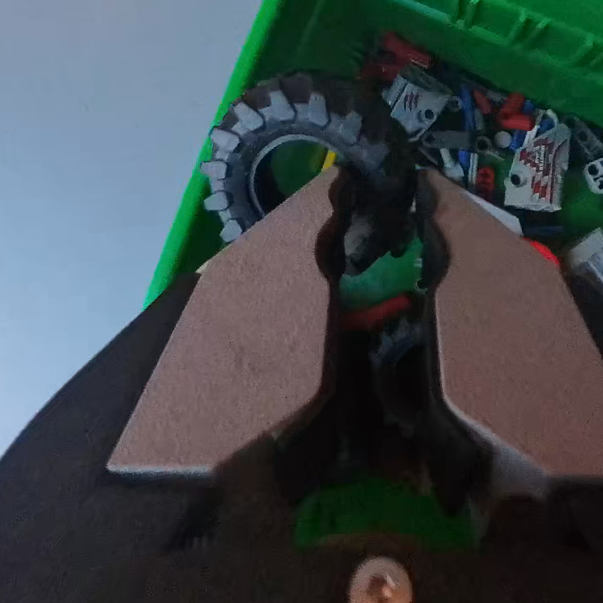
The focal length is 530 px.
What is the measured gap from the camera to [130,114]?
0.874ft

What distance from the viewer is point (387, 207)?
0.129m

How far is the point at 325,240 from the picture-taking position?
0.340 ft

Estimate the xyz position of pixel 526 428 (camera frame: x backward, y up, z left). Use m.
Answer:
(-0.068, -0.016, -0.030)

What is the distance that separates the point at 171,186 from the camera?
10.57 inches

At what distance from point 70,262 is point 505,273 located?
0.246 m

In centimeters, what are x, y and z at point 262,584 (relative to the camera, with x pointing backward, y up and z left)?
(-5.6, -2.6, 0.3)

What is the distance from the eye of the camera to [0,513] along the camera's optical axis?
0.070 meters

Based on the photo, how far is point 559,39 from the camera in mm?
158

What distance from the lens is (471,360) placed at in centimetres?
7.7

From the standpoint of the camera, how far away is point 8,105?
10.98 inches

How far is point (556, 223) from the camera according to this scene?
22.6cm

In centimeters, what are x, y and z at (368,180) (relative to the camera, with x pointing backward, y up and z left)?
(-12.6, 3.1, -1.8)
